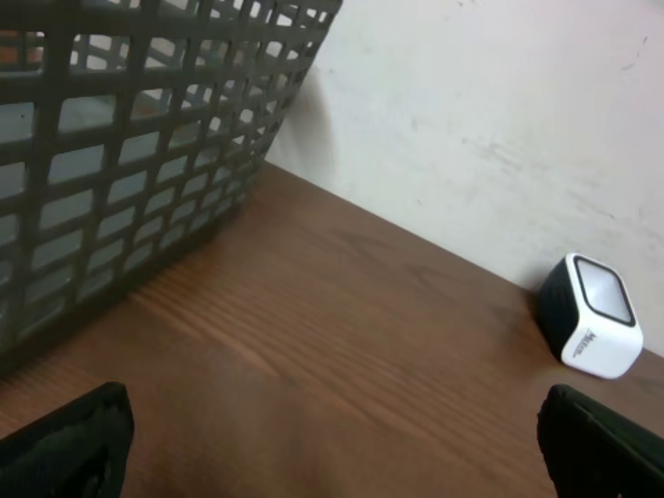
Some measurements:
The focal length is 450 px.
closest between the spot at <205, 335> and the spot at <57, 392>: spot at <57, 392>
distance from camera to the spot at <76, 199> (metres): 0.19
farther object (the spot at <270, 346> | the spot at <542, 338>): spot at <542, 338>
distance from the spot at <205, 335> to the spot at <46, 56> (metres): 0.23
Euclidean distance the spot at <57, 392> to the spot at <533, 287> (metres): 0.58
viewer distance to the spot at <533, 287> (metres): 0.63
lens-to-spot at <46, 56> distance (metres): 0.14
